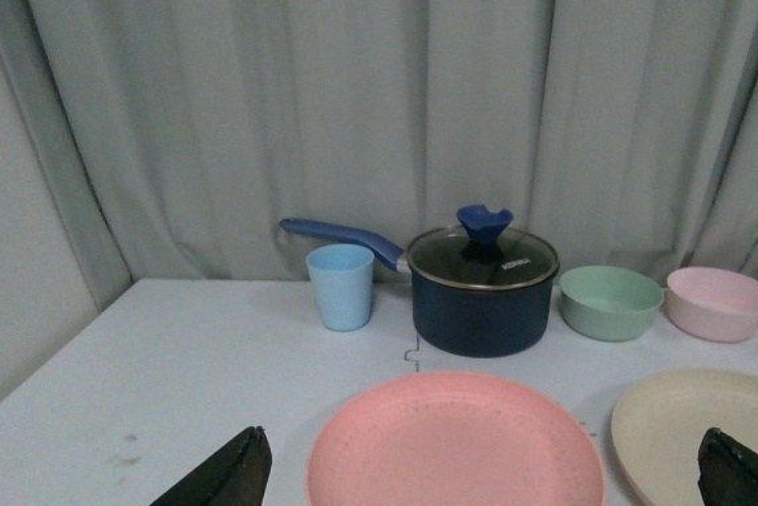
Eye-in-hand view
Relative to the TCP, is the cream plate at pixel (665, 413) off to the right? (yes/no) Yes.
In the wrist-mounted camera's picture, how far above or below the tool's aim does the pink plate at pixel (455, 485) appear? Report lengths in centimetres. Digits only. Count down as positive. 25.7
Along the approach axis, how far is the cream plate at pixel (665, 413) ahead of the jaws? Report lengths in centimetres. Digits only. 29.5
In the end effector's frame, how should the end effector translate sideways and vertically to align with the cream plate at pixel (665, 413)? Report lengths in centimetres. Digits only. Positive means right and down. 21.1, 24.4
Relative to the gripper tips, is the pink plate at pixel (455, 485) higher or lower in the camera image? Lower.
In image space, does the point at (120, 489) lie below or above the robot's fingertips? Below.
